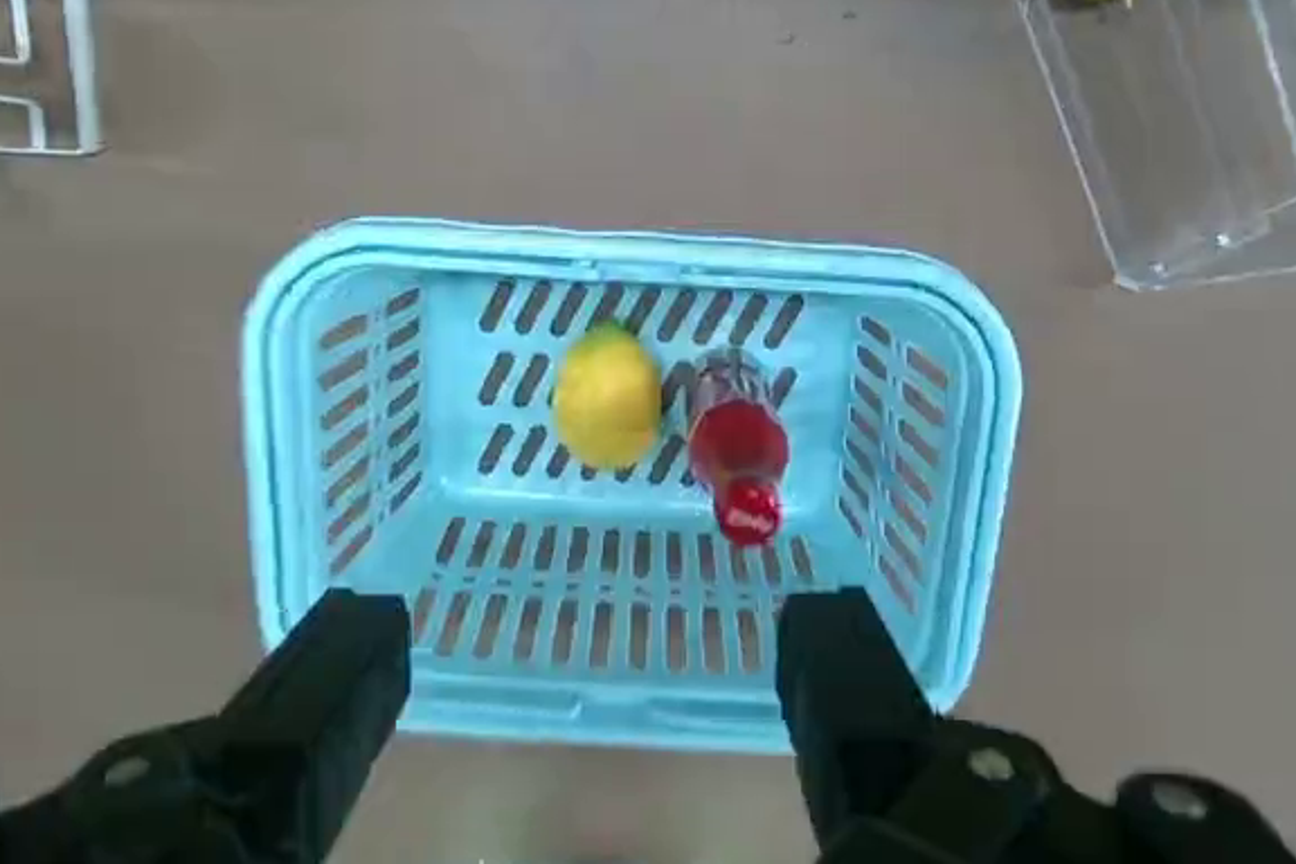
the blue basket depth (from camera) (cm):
37
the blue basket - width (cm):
32
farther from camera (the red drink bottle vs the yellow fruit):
yellow fruit
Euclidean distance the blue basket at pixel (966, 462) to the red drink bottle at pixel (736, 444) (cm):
10
